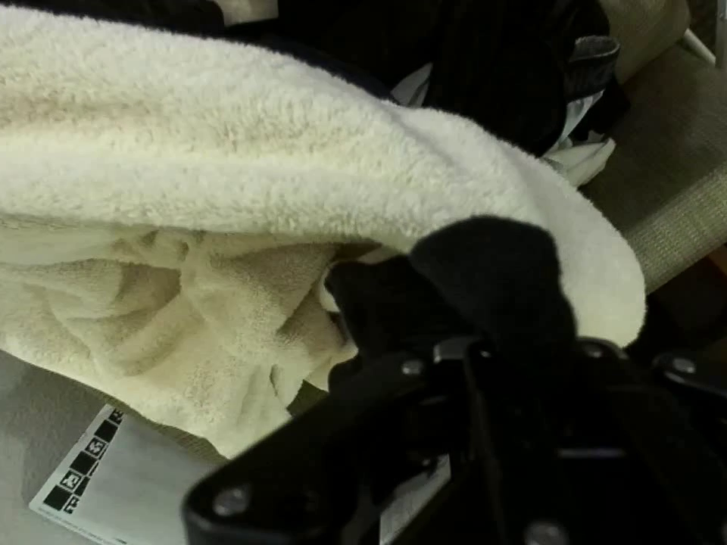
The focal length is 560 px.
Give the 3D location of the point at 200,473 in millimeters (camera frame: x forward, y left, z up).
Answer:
(688, 195, -243)

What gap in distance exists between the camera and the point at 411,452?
12.2 cm

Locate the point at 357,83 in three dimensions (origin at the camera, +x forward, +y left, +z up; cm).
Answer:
(38.4, 0.4, 13.0)

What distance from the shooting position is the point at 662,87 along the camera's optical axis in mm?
676

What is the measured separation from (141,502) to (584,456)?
0.653 metres

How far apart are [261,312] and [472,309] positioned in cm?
9.0

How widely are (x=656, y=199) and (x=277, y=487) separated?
2.024 ft

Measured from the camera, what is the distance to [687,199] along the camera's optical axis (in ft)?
1.870

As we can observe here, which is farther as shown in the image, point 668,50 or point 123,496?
point 668,50

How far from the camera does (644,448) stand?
8.6 centimetres

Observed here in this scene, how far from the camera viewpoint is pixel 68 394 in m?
0.701

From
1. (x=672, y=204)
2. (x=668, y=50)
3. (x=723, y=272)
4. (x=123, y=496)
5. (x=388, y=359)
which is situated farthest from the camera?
(x=723, y=272)

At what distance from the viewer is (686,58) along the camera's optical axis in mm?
676

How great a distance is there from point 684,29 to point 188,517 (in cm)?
83.1

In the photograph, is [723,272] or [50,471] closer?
[50,471]

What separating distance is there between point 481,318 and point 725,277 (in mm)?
1053

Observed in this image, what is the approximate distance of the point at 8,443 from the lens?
2.081ft

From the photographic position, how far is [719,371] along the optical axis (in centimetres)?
11.3

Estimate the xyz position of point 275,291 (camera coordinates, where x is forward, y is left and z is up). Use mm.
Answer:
(190, 29, -6)

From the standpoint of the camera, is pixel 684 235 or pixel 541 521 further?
pixel 684 235

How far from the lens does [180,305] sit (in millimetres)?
201

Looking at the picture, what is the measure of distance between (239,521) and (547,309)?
74 millimetres

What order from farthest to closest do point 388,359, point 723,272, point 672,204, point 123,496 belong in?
point 723,272 > point 123,496 > point 672,204 > point 388,359
